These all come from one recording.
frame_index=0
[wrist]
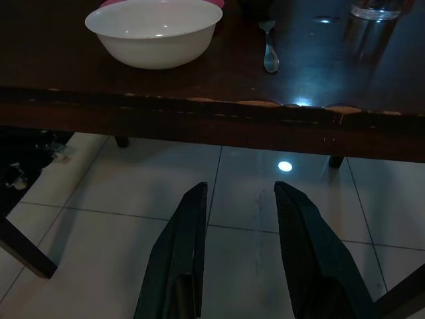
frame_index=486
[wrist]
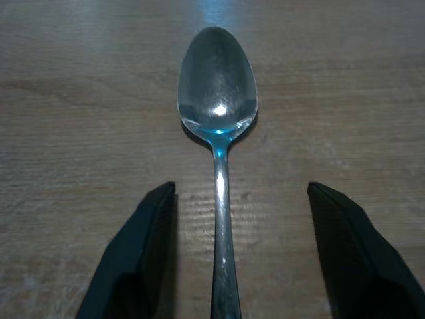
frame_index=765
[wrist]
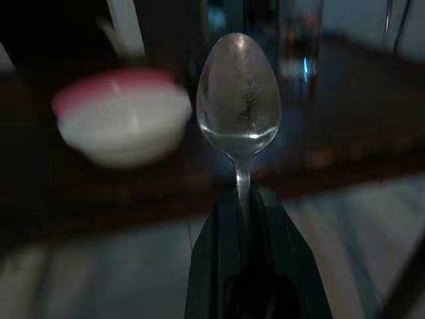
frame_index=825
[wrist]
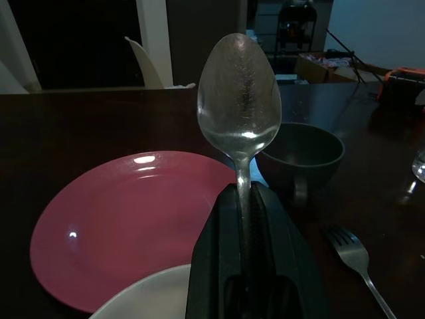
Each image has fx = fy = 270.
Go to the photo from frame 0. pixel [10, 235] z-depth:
71.5cm
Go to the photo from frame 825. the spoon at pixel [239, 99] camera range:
12.5cm
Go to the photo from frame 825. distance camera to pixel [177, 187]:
32.7cm
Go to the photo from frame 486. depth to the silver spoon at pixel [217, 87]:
12.5cm
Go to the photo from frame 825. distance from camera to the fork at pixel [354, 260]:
23.7cm
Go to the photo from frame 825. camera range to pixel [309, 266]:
6.8cm
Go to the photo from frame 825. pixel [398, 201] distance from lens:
31.5cm
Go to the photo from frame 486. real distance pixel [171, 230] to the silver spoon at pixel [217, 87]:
6.5cm
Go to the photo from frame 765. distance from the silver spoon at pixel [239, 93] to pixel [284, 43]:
42.3cm
